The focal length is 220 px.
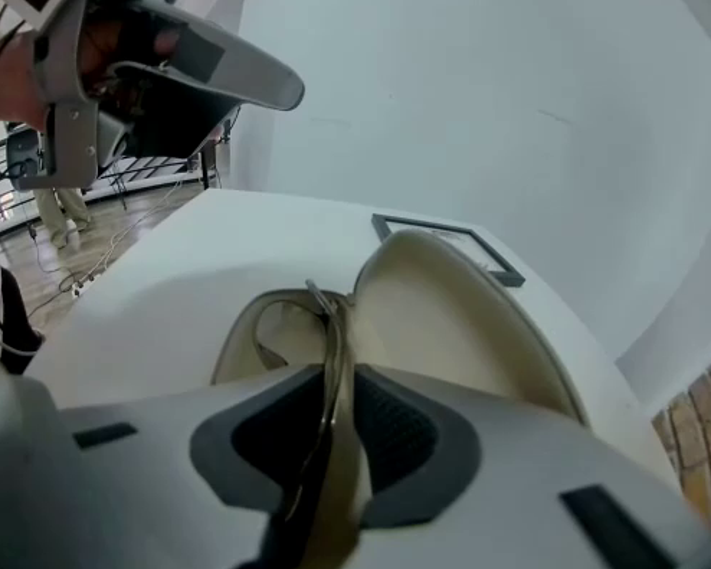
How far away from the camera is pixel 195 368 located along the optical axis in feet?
0.388

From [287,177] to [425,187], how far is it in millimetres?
824

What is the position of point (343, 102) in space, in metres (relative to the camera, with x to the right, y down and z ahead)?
(-0.038, -0.704, 0.676)

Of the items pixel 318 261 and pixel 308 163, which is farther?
pixel 308 163

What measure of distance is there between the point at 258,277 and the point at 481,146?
0.608 m

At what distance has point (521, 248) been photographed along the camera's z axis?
0.490m

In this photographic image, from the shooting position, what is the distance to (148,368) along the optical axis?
0.105 metres

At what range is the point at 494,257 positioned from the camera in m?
0.320

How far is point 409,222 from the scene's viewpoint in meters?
0.353

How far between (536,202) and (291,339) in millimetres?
606

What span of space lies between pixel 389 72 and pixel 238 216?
27.58 inches

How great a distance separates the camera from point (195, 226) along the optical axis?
231mm

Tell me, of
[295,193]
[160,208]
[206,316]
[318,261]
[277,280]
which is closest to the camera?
[206,316]

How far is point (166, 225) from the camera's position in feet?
0.714

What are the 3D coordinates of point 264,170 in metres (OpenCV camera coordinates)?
(-0.605, -0.750, 1.244)

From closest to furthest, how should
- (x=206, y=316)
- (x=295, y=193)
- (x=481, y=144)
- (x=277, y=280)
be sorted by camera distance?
(x=206, y=316)
(x=277, y=280)
(x=481, y=144)
(x=295, y=193)

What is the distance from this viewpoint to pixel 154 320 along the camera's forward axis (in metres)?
0.130

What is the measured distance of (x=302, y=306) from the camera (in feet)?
0.558

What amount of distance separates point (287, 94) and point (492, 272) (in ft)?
0.998

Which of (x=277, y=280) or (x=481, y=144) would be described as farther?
(x=481, y=144)

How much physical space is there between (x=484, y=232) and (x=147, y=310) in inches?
22.06

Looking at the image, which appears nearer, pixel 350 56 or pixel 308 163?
pixel 350 56

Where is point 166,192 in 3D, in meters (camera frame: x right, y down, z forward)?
(-2.892, -1.340, 2.435)
